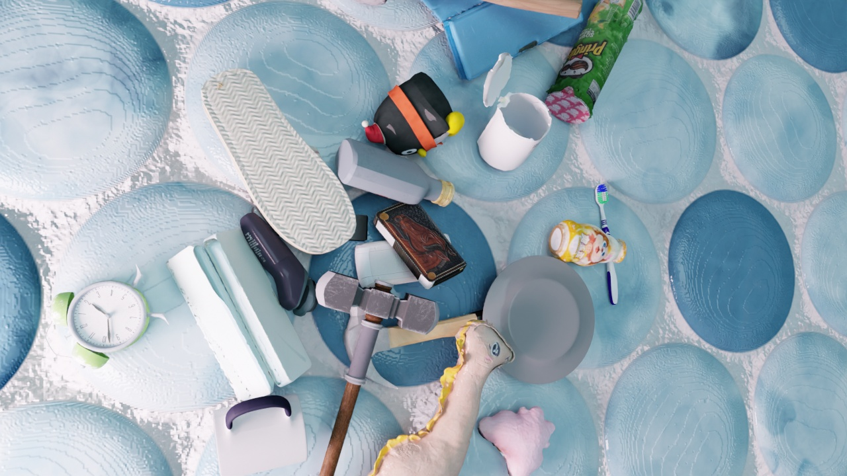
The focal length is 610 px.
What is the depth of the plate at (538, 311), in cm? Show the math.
Opposite edges: (538, 255), (538, 383)
Real size: about 17.8 cm
Apparent size = 383 - 255 = 128 px
Distance = focal length * real size / apparent size = 610 * 17.8 / 128 = 84.8 cm
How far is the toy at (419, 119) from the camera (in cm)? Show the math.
Opposite edges: (368, 140), (436, 83)
Real size: about 11.8 cm
Apparent size = sqrt((436 - 368)^2 + (140 - 83)^2) = 89 px
Distance = focal length * real size / apparent size = 610 * 11.8 / 89 = 80.9 cm
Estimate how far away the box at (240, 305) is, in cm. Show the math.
Opposite edges: (205, 239), (283, 386)
Real size: about 20.0 cm
Apparent size = sqrt((283 - 205)^2 + (386 - 239)^2) = 166 px
Distance = focal length * real size / apparent size = 610 * 20.0 / 166 = 73.5 cm
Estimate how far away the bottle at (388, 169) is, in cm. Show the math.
Opposite edges: (337, 158), (453, 195)
Real size: about 16.0 cm
Apparent size = sqrt((453 - 337)^2 + (195 - 158)^2) = 122 px
Distance = focal length * real size / apparent size = 610 * 16.0 / 122 = 80.0 cm
